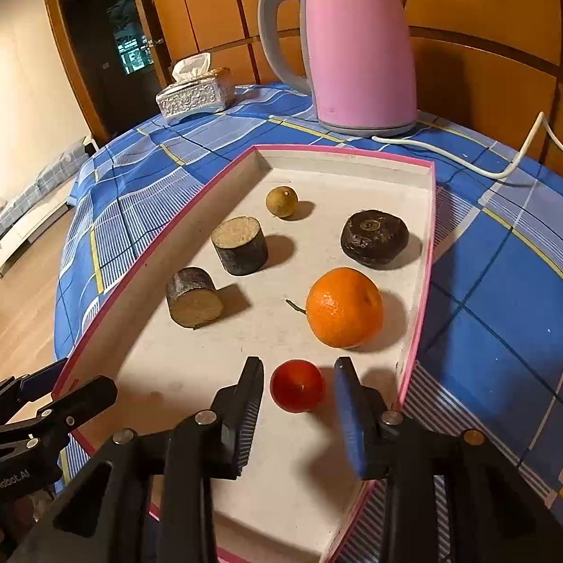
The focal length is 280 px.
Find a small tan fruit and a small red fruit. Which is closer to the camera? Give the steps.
Small tan fruit: pixel (282, 201), depth ≈ 21.0 cm
Small red fruit: pixel (296, 385), depth ≈ 11.9 cm
Depths: 11.9 < 21.0
Closer: small red fruit
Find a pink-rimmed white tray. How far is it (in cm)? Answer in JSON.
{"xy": [350, 155], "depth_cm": 23.7}
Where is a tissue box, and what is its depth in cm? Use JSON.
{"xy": [196, 92], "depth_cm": 48.7}
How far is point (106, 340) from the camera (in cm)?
16.1
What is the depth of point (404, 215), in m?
0.209
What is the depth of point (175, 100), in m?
0.497
